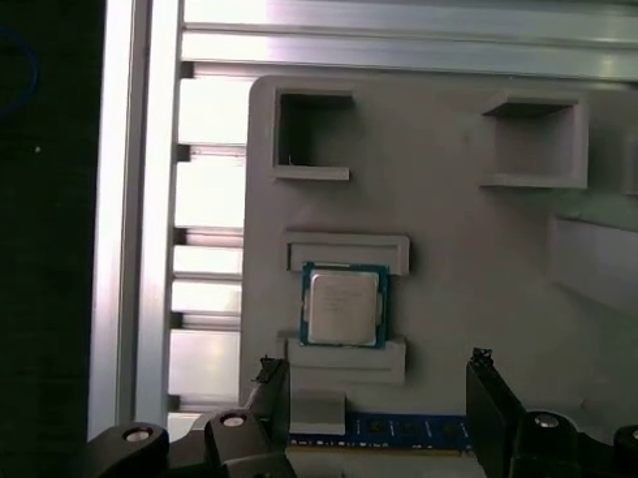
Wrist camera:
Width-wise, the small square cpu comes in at 1.4 inches.
